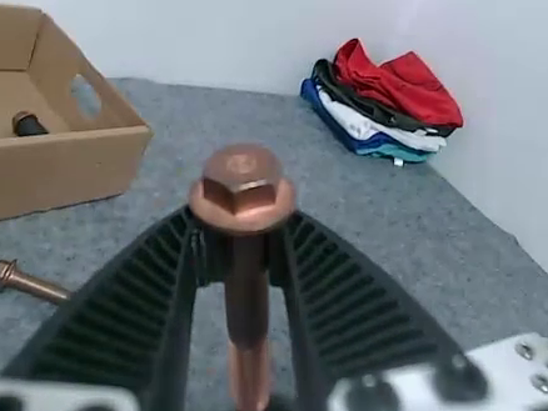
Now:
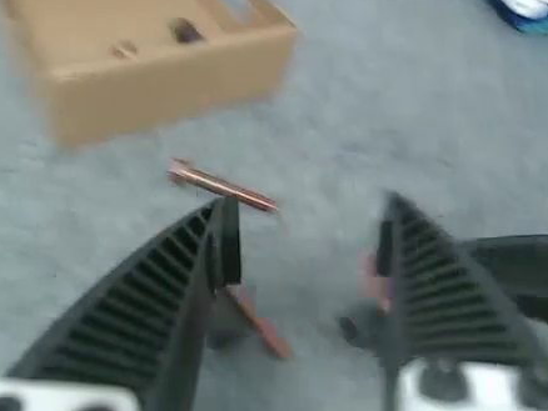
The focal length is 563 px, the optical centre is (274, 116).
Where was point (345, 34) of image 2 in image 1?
[197, 142]
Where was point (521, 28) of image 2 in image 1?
[355, 149]
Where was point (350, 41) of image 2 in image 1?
[201, 149]
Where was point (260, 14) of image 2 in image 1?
[114, 113]
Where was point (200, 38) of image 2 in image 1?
[44, 132]
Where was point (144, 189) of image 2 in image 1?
out of view
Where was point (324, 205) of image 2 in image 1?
hidden
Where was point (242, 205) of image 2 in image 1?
hidden
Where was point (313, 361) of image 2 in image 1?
out of view
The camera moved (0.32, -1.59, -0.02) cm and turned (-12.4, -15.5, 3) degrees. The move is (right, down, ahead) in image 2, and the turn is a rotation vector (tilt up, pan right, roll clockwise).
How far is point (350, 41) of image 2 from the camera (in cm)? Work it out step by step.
Match in image 1: (201, 149)
Lens distortion: small
With the camera's turn undone = (201, 149) rotated by (12.4, 15.5, -3) degrees = (353, 25)
Parallax in y = 25 − 41 = -16 px
Pixels from centre = 25 − 116 = -91 px
Depth = (focal length × move down − pixels from centre × move ahead) / parallax = (563 × (-1.59) − (-91) × (-0.02)) / (-16) = (-895.17 − 1.82) / (-16) = -896.99 / (-16) = 56.1 cm
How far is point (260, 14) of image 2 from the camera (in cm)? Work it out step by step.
Match in image 1: (114, 113)
Lens distortion: small
With the camera's turn undone = (114, 113) rotated by (12.4, 15.5, -3) degrees = (266, -5)
Parallax in y = -5 − 14 = -19 px
Pixels from centre = -5 − 116 = -121 px
Depth = (focal length × move down − pixels from centre × move ahead) / parallax = (563 × (-1.59) − (-121) × (-0.02)) / (-19) = (-895.17 − 2.42) / (-19) = -897.59 / (-19) = 47.2 cm
